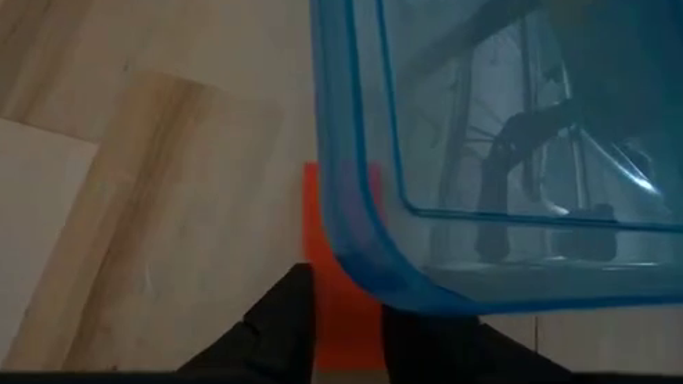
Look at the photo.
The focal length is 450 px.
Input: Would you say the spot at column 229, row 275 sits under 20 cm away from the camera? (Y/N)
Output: Y
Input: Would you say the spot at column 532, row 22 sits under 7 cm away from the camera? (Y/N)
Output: N
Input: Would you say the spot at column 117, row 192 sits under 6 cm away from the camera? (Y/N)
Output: N
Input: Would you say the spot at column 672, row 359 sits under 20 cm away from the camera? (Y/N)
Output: Y
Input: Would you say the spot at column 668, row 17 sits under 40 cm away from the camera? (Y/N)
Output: Y
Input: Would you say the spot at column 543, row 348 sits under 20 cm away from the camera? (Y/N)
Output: Y
